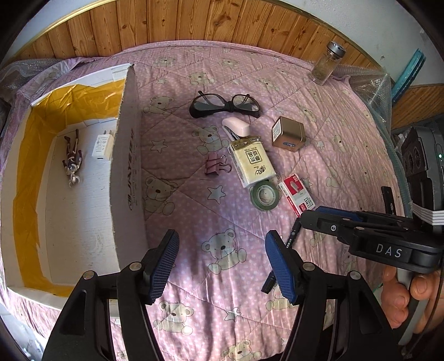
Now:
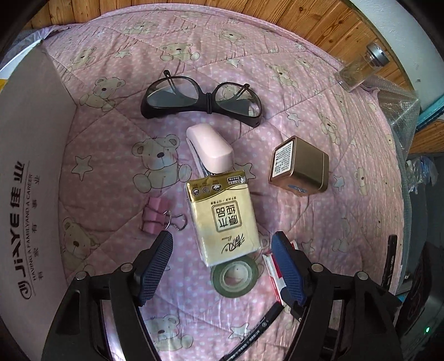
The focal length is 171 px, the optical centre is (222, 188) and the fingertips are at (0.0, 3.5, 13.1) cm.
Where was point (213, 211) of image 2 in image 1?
[246, 154]
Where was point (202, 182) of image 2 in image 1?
[238, 141]
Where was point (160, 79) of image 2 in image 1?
[197, 96]
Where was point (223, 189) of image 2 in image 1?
[249, 144]
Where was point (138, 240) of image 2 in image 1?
[204, 180]
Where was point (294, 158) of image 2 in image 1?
[281, 125]
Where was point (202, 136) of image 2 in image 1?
[232, 121]
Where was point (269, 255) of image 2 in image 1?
[282, 181]
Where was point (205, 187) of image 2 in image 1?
[240, 143]
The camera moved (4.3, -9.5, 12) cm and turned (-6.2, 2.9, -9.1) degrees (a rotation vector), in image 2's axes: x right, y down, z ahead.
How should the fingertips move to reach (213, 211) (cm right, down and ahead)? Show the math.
Match in image 1: (246, 154)
Lens distortion: small
Corrected for the turn = (246, 154) rotated by (6.2, -2.9, 9.1) degrees = (244, 138)
Parallax in y = 138 - 211 = -73 px
Pixels from centre = 138 - 188 = -50 px
Depth = (focal length · move down - pixels from centre · move ahead) / parallax = (171 · (-9.5) - (-50) · 12) / (-73) = (-1624.5 - (-600)) / (-73) = -1024.5 / (-73) = 14.0 cm
Right of the camera = (x - centre x) · depth / focal length = (213 - 222) · 14.0 / 171 = -0.7 cm
Down from the camera = (y - centre y) · depth / focal length = (211 - 188) · 14.0 / 171 = 1.9 cm
Offset = (right, down, depth) - fingertips = (-0.7, 1.9, 14.0) - (0.0, 3.5, 13.1) = (-0.7, -1.6, 0.9) cm
Between the fingers? maybe
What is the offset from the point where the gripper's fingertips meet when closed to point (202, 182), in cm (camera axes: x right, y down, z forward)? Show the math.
Match in image 1: (238, 141)
Lens distortion: small
Corrected for the turn = (238, 141) rotated by (6.2, -2.9, 9.1) degrees = (239, 123)
Parallax in y = 123 - 182 = -59 px
Pixels from centre = 123 - 188 = -65 px
Depth = (focal length · move down - pixels from centre · move ahead) / parallax = (171 · (-9.5) - (-65) · 12) / (-59) = (-1624.5 - (-780)) / (-59) = -844.5 / (-59) = 14.3 cm
Right of the camera = (x - centre x) · depth / focal length = (202 - 222) · 14.3 / 171 = -1.7 cm
Down from the camera = (y - centre y) · depth / focal length = (182 - 188) · 14.3 / 171 = -0.5 cm
Offset = (right, down, depth) - fingertips = (-1.7, -0.5, 14.3) - (0.0, 3.5, 13.1) = (-1.7, -4.0, 1.2) cm
Between the fingers? no
